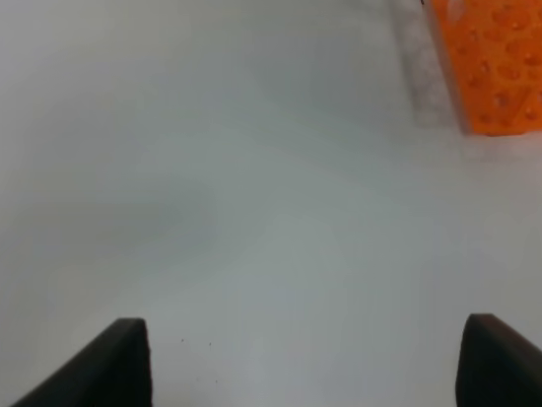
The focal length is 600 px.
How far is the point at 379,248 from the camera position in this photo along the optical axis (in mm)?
386

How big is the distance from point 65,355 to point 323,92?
25.9cm

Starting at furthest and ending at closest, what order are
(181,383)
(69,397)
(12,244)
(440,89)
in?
(440,89) → (12,244) → (181,383) → (69,397)

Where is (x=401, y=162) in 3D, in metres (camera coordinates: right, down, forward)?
(0.093, -0.030, 0.425)

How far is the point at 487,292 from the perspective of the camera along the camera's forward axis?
14.66 inches

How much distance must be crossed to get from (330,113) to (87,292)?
21.3 cm

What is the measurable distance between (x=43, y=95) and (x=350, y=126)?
0.225 metres

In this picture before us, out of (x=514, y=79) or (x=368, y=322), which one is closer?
(x=368, y=322)

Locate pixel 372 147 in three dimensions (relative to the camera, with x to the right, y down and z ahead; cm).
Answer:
(7.4, -4.1, 43.1)

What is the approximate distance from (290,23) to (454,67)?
0.138 metres

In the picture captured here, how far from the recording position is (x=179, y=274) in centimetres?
37.3

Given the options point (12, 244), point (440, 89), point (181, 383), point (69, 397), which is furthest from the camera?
point (440, 89)

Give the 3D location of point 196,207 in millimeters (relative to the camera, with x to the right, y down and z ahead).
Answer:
(-50, 3, 400)

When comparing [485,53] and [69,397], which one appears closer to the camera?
[69,397]

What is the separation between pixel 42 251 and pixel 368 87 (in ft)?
0.857

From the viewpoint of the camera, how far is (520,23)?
437mm

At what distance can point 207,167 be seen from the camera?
41.8cm

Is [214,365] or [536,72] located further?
[536,72]

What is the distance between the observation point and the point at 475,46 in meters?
0.434

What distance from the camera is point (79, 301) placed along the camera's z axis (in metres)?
0.362

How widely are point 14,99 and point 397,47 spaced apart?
295 millimetres

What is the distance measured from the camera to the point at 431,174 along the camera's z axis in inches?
16.52

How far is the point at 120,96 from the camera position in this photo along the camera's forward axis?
0.449m
